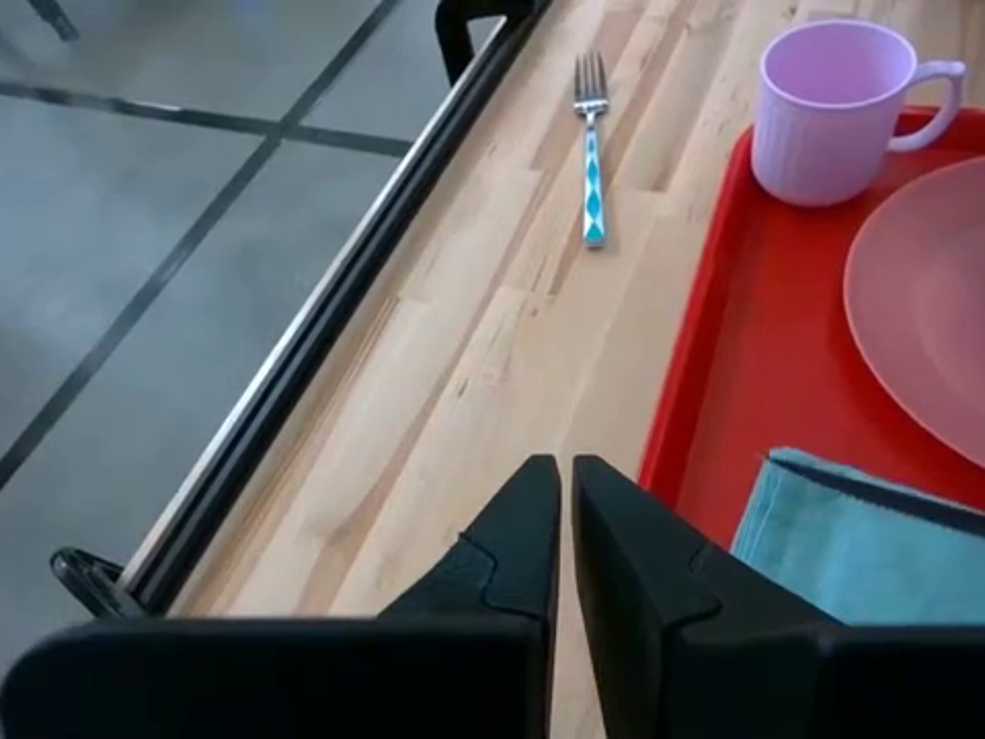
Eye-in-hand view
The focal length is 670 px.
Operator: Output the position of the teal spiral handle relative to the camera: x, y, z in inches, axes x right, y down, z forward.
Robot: [2.4, -4.3, 18.8]
